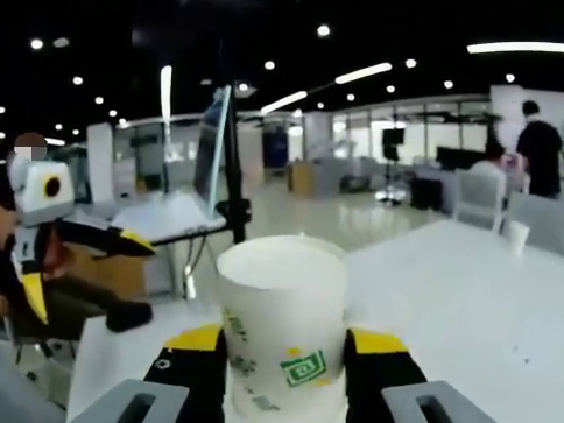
Determine the distance from the point at [262, 64] to the paper cup at [283, 332]. [centimetres] Roughly is fine. Digits only.
479

distance from camera to the paper cup at [283, 332] (centimetres)? Roughly is fine. Digits only.
8

What's the distance from my viewpoint to the point at [467, 281] (centimetres)? Roughly is fine. Digits only.
42

Quick check: how far is the point at [288, 241] from the point at [265, 371] (centimetres)? Roughly is fine. Digits only.
6

How far does the point at [289, 323] lie from the point of view of this shot (centimetres)? Roughly is fine. Digits only.
8

